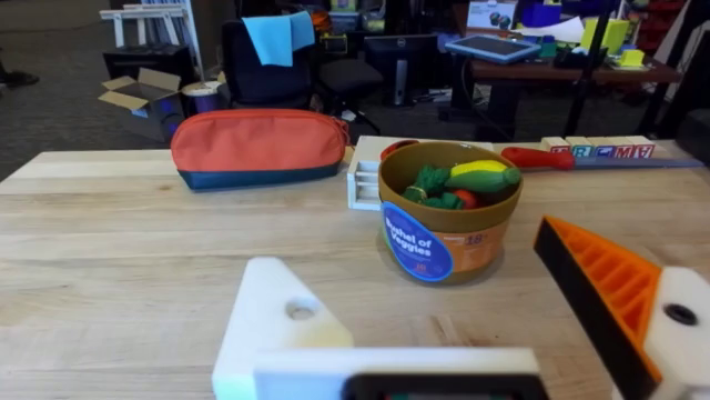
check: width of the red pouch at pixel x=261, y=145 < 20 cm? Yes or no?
Yes
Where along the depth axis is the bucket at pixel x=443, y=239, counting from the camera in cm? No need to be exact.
36 cm
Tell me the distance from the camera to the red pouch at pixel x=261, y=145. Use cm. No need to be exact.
55 cm
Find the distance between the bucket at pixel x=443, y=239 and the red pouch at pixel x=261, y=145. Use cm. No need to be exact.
30 cm
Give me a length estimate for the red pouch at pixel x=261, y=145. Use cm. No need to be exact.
24 cm
